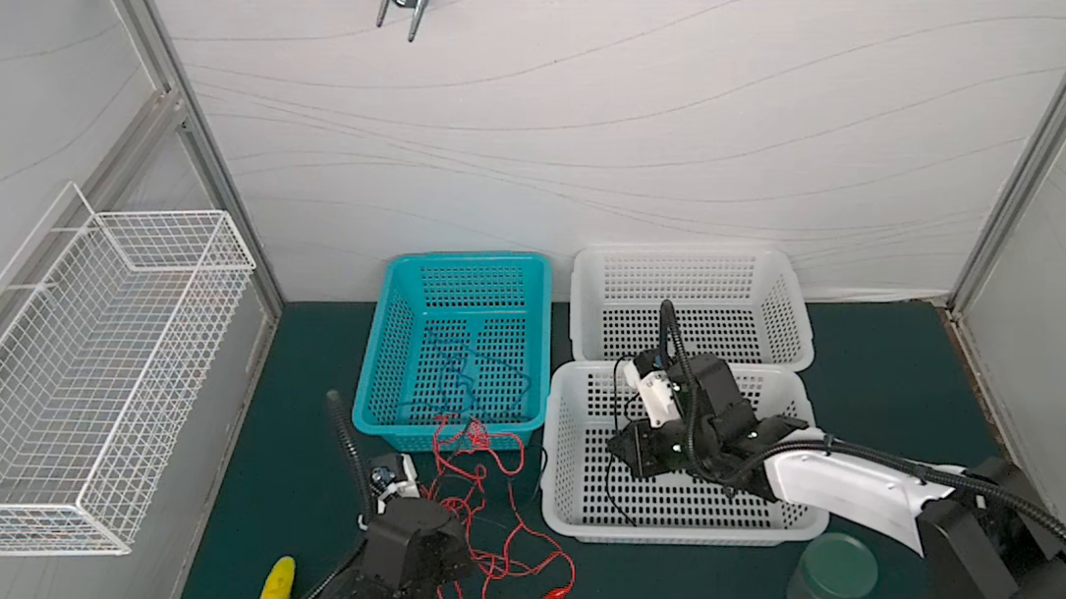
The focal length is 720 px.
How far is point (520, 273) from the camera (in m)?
1.188
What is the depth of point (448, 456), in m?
0.799
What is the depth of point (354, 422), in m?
0.964
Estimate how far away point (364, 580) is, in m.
0.610
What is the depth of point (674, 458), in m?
0.813
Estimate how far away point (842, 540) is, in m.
0.848
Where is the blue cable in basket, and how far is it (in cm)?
(481, 380), 113.4 cm
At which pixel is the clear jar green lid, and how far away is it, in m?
(832, 581), 0.815 m
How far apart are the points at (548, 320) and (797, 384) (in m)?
0.372
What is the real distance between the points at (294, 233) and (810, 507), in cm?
92.1
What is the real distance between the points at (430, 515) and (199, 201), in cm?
73.3
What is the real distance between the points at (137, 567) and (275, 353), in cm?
39.7
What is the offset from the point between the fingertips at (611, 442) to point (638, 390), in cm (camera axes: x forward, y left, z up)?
-6.9, -3.0, 6.9
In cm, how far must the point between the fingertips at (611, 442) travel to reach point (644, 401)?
10.3
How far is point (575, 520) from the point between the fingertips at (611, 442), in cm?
12.5
